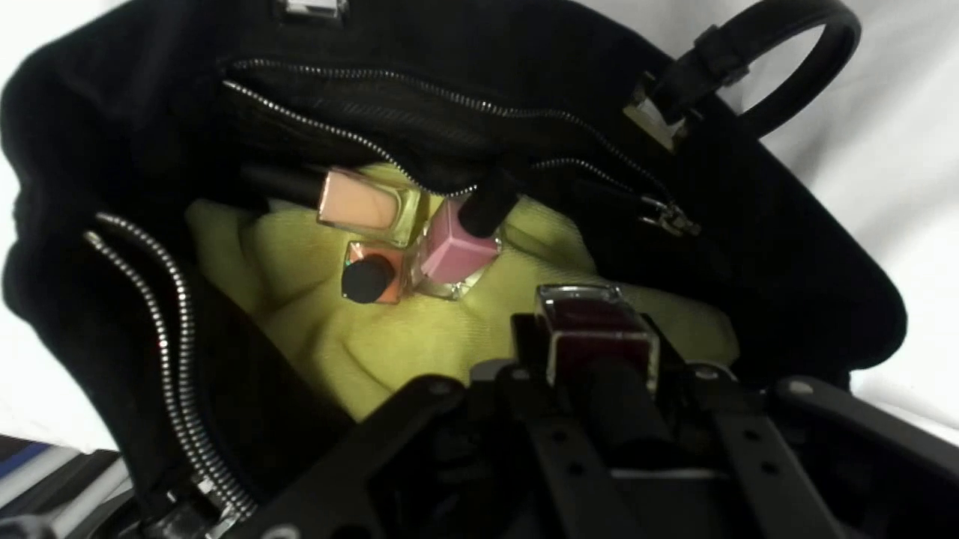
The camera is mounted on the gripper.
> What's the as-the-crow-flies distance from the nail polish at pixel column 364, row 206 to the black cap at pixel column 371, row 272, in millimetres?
Roughly 37mm in a straight line.
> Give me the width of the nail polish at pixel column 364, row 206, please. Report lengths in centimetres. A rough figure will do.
Approximately 3cm.
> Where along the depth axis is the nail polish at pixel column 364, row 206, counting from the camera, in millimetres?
I'd estimate 247mm.
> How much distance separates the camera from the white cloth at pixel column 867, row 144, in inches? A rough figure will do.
That's 10in.
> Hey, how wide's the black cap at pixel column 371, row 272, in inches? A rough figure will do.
About 1in.
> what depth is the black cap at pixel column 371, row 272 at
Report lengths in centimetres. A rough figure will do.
Maybe 23cm.
